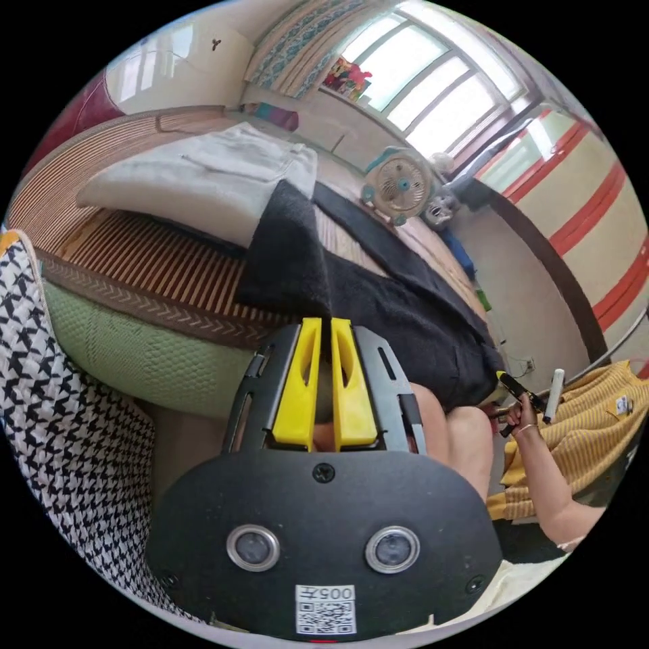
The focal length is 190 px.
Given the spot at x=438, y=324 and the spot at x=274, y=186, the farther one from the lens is the spot at x=438, y=324.
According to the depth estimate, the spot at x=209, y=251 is 25.0 cm from the camera.
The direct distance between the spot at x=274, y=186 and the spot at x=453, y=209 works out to 222.3 cm.
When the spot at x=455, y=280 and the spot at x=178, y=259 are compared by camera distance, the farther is the spot at x=455, y=280.
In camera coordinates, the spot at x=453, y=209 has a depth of 155.4 cm.
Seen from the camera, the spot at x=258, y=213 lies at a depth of 19.6 cm.
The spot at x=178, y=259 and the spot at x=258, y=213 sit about 14.0 cm from each other.
